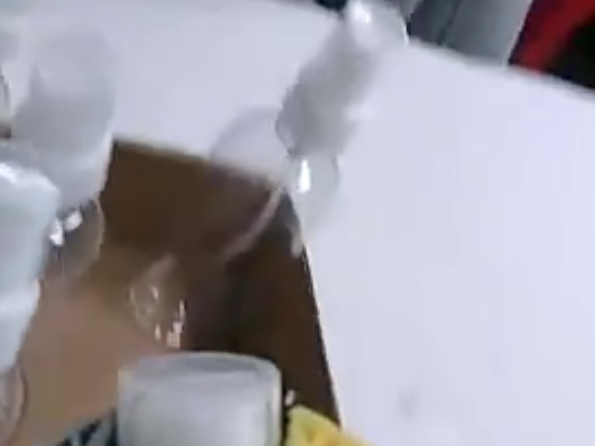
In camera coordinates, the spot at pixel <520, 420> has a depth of 409 millimeters.
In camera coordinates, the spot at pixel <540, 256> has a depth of 481 millimeters.
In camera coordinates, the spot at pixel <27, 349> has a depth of 335 millimeters.
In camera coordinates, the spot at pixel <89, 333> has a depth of 349 millimeters.
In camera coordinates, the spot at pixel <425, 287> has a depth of 436 millimeters.
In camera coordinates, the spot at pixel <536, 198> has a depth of 508 millimeters.
